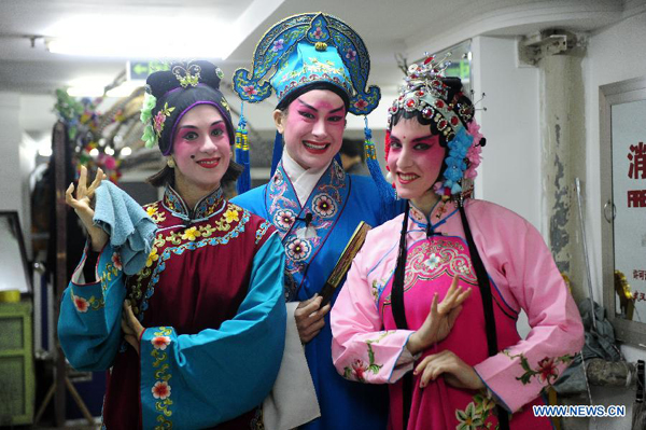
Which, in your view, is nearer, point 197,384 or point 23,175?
point 197,384

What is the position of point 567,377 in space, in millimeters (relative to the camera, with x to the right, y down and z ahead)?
(1310, 869, 4289)

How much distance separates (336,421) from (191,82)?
1.03m

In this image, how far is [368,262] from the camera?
214cm

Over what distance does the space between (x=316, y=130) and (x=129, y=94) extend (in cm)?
522

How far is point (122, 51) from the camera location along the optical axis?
6273 mm

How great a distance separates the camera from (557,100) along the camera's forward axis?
474 cm

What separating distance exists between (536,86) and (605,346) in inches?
62.9

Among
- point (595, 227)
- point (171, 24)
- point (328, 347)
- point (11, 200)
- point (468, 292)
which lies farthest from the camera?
point (11, 200)

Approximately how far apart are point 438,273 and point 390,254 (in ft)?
0.53

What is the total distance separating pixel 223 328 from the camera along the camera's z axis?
2.02m

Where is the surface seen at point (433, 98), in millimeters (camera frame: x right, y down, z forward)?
(281, -296, 2043)

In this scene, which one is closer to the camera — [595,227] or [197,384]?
[197,384]

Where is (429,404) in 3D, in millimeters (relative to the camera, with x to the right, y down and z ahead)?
(258, 461, 1950)

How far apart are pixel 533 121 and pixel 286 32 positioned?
2.80m

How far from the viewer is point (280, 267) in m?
2.13

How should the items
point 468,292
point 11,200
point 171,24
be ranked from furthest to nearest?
point 11,200 → point 171,24 → point 468,292

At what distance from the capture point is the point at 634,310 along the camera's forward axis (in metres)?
4.25

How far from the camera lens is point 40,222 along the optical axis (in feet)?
23.5

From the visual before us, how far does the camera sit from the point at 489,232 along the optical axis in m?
2.02

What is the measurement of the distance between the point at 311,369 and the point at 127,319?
0.56 m

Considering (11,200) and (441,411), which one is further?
(11,200)

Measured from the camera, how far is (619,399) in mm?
4395
